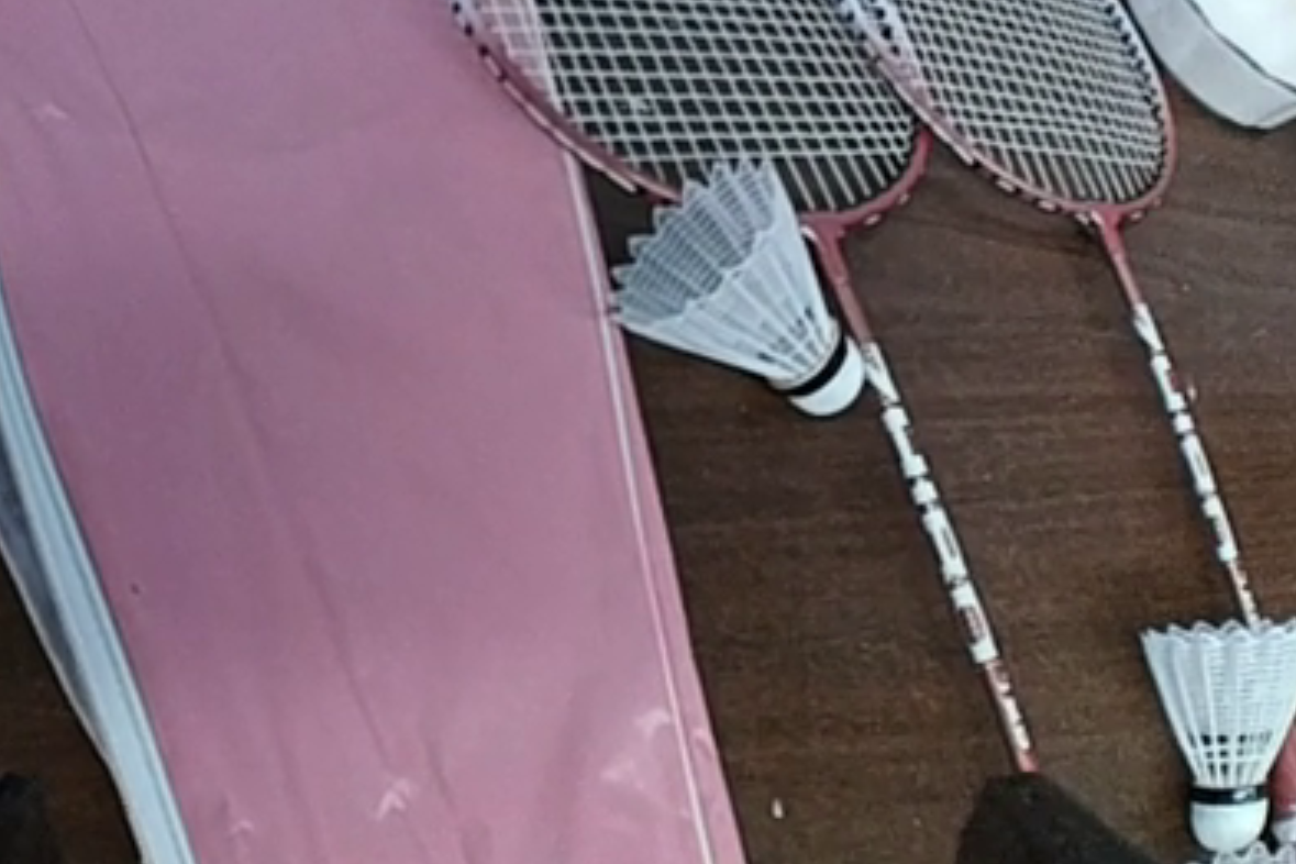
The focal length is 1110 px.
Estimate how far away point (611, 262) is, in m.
0.344
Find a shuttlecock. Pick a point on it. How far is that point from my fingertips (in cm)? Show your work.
Where the fingertips would meet: at (512, 854), depth ≈ 9.3 cm
Shuttlecock: at (717, 285), depth ≈ 29.0 cm
Forward = object depth - fingertip depth = 29.0 - 9.3 = 19.7 cm
Right of the fingertips ≈ 5.6 cm
Down from the fingertips ≈ -5.1 cm
Total distance = √(forward² + right² + down²) = √(19.7² + 5.6² + (-5.1)²) = 21.1 cm
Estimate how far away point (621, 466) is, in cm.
30.4
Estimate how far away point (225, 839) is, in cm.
22.9
